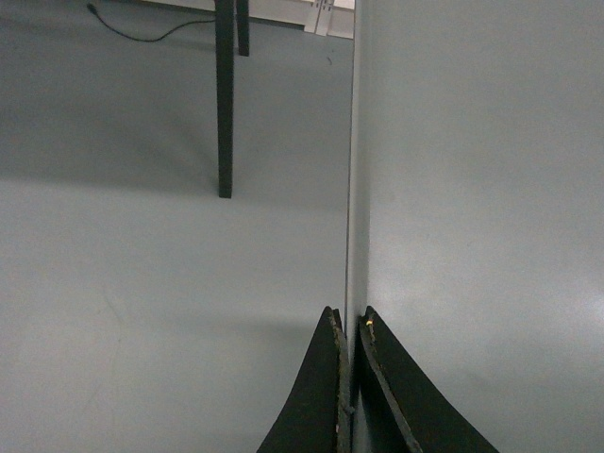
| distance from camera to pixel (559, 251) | 11.9 centimetres. |
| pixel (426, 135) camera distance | 12.4 centimetres. |
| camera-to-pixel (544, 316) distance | 11.3 centimetres. |
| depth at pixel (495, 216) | 11.4 centimetres. |
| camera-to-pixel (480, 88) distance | 13.2 centimetres. |
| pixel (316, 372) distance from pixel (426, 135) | 8.6 centimetres. |
